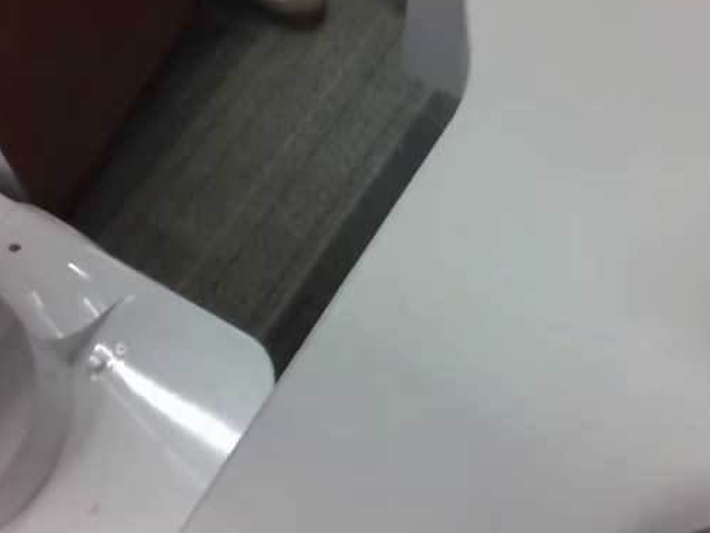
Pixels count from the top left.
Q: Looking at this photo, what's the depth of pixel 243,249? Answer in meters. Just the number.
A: 1.054
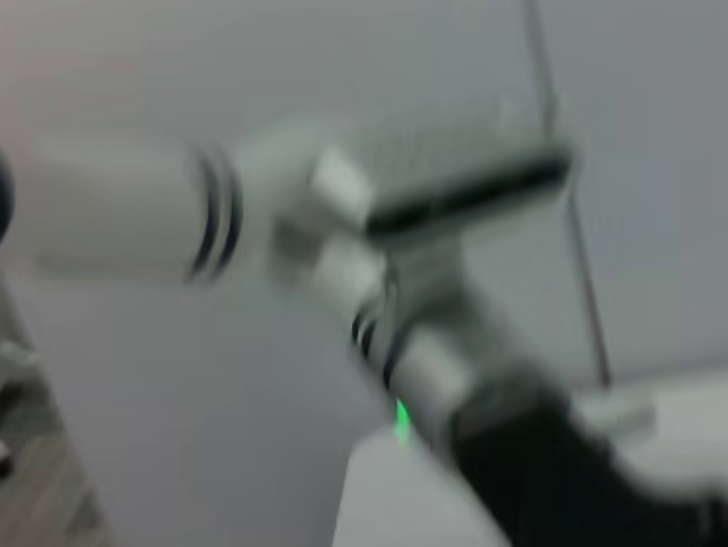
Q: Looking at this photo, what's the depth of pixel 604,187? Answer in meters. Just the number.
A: 0.761
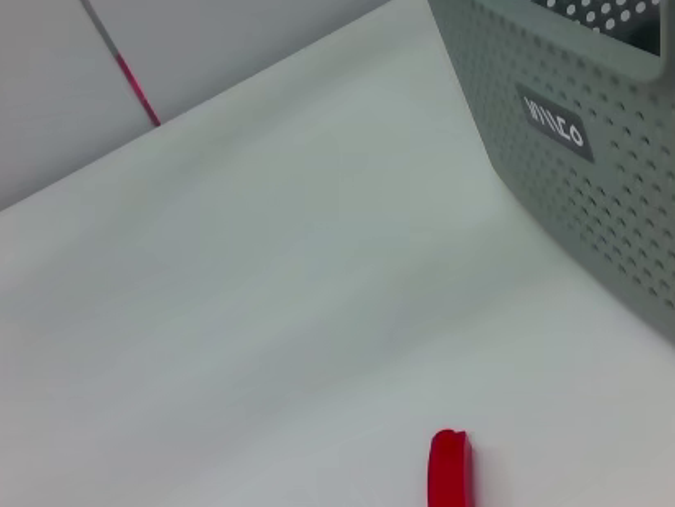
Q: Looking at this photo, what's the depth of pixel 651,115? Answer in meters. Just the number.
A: 0.324
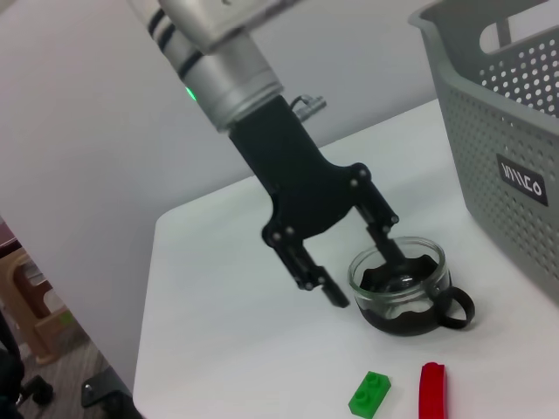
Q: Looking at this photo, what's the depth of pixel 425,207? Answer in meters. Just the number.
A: 0.551
